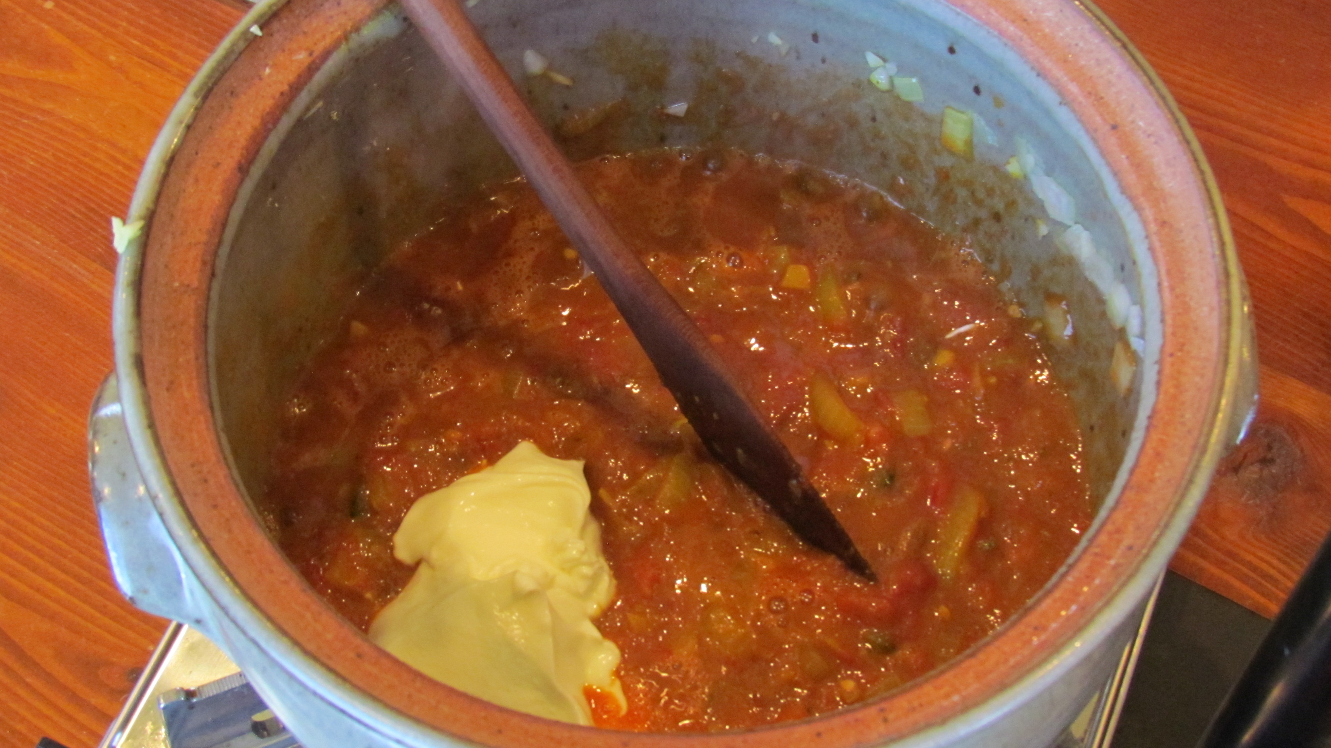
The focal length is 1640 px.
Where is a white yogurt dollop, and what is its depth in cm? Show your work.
Pixel: (506, 588)
Edges: (487, 469), (527, 711)
Span in the image = √((527 − 487)² + (711 − 469)²) = 245 px
Physical span ≈ 6.6 cm
Depth = focal length × physical span ÷ span in the image = 1640 × 6.6 ÷ 245 = 44.2 cm
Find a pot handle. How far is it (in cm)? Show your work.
Pixel: (133, 517)
Edges: (101, 384), (171, 618)
Span in the image = √((171 − 101)² + (618 − 384)²) = 244 px
Physical span ≈ 5.5 cm
Depth = focal length × physical span ÷ span in the image = 1640 × 5.5 ÷ 244 = 37.0 cm
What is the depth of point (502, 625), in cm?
41.8
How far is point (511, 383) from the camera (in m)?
0.494
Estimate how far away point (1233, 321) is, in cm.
36.7
